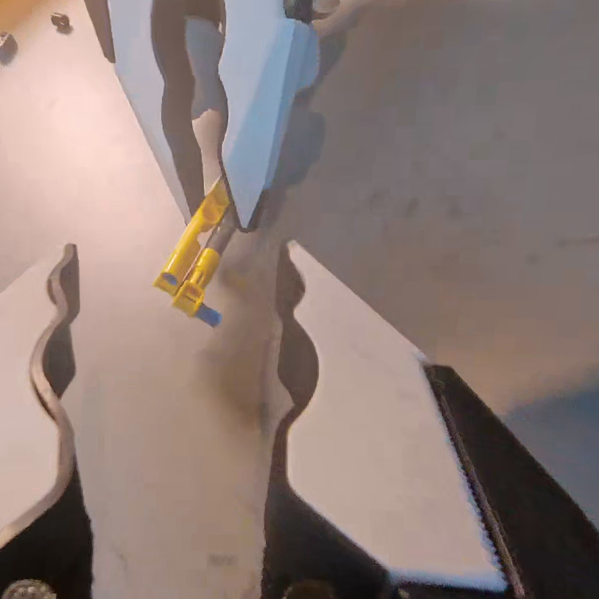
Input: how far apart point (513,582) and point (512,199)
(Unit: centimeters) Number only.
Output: 16
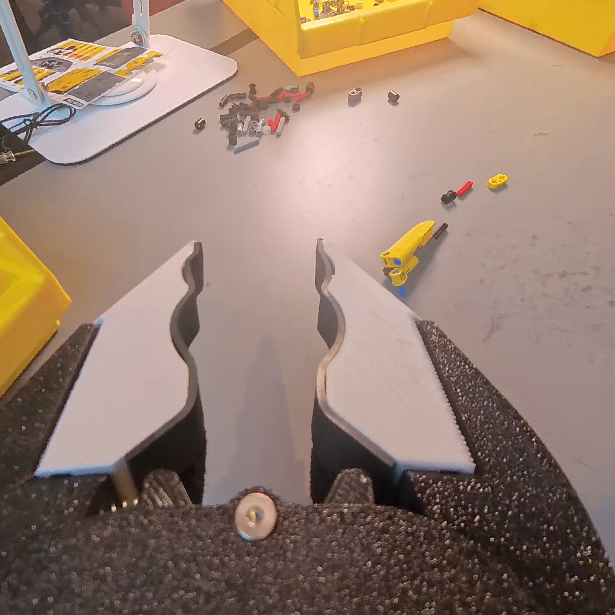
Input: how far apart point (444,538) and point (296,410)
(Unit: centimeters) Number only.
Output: 14
